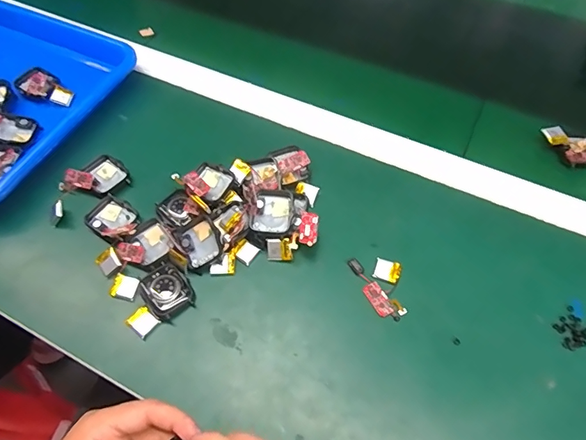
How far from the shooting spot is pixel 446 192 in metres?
0.431

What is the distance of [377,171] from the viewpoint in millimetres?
451

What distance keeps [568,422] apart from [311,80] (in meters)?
0.423

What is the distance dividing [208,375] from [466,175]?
0.990 feet

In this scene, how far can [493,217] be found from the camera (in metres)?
0.414

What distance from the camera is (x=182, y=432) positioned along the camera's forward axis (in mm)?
290

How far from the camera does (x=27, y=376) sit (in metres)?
0.925

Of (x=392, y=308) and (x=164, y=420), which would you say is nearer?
(x=164, y=420)

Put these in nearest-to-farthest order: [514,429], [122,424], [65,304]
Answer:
[122,424]
[514,429]
[65,304]

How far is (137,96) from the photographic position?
50.3 centimetres

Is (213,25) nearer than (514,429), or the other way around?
(514,429)

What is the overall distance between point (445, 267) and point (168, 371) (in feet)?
0.809

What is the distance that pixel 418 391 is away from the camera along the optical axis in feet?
1.102

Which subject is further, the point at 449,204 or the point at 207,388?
the point at 449,204

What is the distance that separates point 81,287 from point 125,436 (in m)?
0.137

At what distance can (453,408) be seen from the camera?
329 millimetres

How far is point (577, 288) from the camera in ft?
1.233

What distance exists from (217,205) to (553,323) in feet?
0.984

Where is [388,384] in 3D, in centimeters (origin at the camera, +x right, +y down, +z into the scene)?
(7.3, 12.6, 33.8)

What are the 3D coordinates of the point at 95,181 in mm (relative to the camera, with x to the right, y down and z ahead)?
(-192, -37, 431)

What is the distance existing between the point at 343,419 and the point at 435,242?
0.572 ft

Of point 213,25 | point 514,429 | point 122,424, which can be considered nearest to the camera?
point 122,424

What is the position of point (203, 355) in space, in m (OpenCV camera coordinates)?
(-0.071, 0.107, 0.349)
